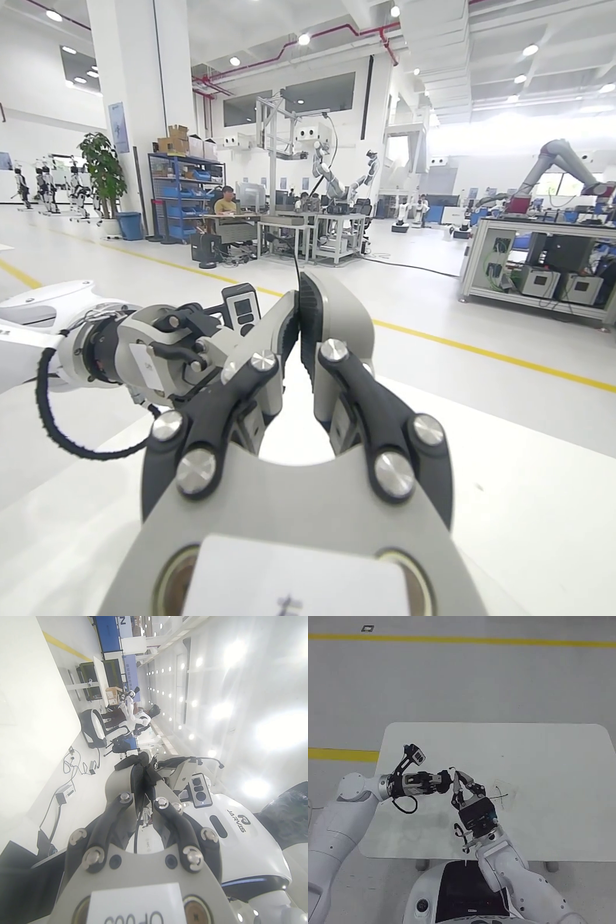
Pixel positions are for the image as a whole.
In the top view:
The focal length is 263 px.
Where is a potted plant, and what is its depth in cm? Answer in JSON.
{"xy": [98, 158], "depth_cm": 441.2}
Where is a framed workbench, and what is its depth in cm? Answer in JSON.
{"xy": [550, 261], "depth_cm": 272.2}
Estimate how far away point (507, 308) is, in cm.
280.3
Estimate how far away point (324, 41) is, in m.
5.410
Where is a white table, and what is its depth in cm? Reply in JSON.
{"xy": [531, 525], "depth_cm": 33.8}
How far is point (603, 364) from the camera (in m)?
1.870
